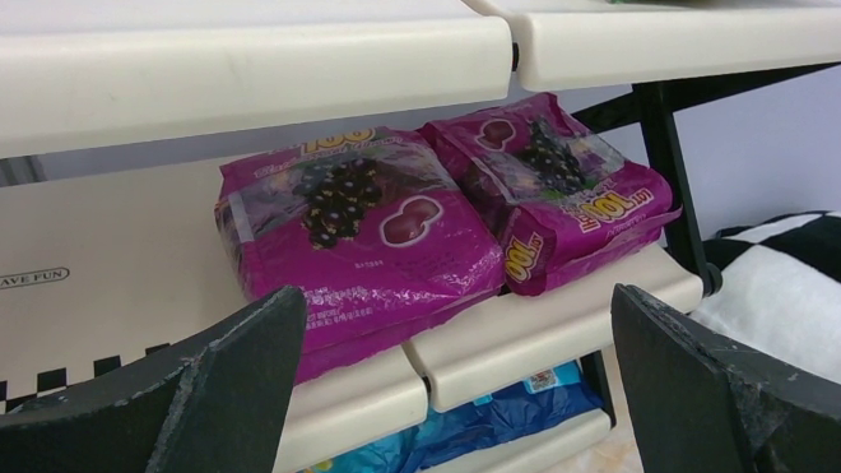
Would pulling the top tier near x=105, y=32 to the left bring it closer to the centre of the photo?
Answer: No.
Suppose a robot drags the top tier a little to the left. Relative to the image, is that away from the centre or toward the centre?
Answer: Away from the centre.
